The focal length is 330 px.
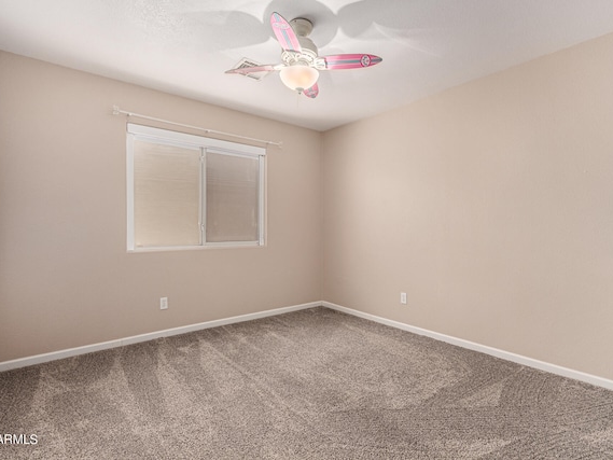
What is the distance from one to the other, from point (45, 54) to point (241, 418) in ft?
10.4

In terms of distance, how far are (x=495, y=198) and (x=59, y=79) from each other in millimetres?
3964

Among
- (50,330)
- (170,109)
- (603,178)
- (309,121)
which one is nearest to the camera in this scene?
(603,178)

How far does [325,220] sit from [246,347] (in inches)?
86.9

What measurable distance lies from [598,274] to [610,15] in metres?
1.74

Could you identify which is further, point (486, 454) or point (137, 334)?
point (137, 334)

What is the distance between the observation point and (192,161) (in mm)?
3661

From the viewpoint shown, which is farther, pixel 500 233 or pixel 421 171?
pixel 421 171

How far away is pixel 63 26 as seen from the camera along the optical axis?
230cm

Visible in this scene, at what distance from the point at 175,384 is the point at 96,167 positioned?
2.04 meters

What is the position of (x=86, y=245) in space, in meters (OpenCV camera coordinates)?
(-1.98, 0.14, 2.97)

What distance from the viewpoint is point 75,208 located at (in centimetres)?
291

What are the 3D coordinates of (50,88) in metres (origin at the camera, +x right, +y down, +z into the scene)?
(-2.18, -1.20, 2.80)

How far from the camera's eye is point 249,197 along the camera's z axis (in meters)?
4.15

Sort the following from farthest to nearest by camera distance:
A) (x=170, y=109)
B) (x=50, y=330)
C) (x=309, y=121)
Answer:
1. (x=309, y=121)
2. (x=170, y=109)
3. (x=50, y=330)

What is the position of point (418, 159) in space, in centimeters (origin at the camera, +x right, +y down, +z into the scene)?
(122, -76, 358)

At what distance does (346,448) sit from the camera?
68.2 inches

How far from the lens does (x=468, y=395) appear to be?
226 cm

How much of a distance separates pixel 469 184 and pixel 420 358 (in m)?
1.68

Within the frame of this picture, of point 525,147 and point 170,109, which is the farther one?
point 170,109

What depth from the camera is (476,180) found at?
3.09 meters

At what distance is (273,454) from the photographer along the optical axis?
5.54 ft

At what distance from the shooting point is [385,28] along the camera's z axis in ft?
7.51
